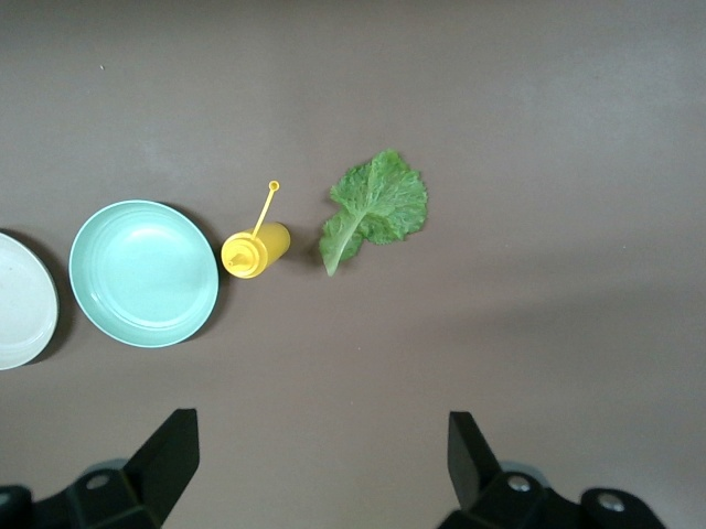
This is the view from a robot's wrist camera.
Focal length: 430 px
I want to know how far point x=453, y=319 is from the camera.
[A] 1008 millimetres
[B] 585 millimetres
[B]
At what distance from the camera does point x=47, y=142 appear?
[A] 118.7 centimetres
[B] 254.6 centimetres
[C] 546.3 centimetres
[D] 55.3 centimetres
[D]
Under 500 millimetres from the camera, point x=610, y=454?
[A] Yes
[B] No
[B]
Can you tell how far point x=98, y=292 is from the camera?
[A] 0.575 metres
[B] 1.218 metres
[A]
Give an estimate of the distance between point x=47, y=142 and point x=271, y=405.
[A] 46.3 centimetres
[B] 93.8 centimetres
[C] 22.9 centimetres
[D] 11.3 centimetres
[A]
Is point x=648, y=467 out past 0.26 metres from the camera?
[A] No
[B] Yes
[B]
